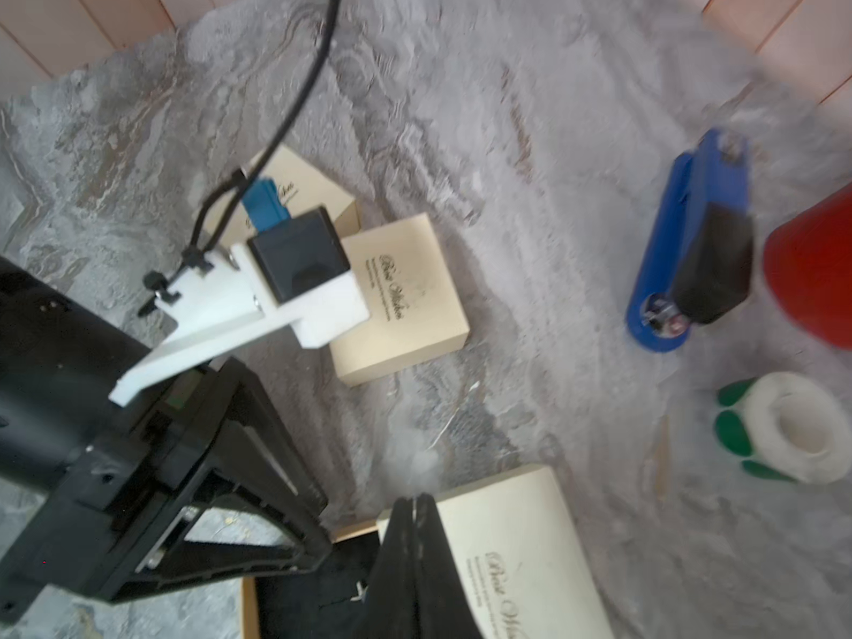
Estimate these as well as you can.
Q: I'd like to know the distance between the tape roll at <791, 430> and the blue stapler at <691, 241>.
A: 11.0 cm.
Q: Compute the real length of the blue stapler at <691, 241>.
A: 15.2 cm.
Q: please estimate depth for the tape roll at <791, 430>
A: 19.7 cm.
